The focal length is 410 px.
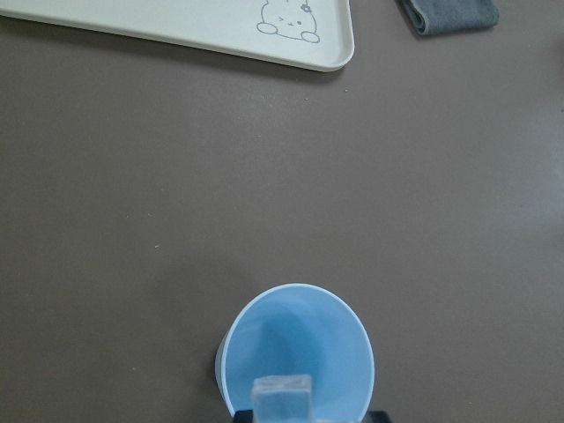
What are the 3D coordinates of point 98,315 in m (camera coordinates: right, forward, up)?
(-0.111, 0.246, -0.061)

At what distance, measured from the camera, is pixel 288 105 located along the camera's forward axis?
0.343m

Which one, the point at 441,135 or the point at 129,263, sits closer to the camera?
the point at 129,263

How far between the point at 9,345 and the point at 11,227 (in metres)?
0.069

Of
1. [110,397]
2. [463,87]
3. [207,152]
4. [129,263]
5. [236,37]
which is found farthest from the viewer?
[463,87]

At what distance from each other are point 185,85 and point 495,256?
0.980 ft

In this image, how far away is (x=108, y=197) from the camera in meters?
0.271

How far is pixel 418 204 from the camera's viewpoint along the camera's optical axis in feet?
1.151

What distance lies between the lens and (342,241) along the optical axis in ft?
1.037

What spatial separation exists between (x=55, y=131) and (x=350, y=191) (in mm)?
219

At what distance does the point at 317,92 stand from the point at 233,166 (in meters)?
0.110

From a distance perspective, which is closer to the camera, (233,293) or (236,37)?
(233,293)

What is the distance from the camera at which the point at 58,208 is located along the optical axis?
25.9cm

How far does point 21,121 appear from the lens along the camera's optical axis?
0.270 meters

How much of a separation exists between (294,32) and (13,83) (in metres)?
0.227

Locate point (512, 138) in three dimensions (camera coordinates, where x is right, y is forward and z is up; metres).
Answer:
(0.234, 0.417, 0.077)

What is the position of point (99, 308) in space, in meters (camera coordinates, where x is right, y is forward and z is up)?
(-0.111, 0.248, -0.057)

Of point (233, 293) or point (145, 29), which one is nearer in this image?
point (233, 293)

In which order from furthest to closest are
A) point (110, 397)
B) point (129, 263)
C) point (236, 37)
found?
point (236, 37), point (129, 263), point (110, 397)

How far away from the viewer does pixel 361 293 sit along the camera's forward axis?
1.005ft

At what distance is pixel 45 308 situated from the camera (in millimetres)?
239

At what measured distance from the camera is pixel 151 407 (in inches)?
9.40

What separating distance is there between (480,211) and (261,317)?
231 mm
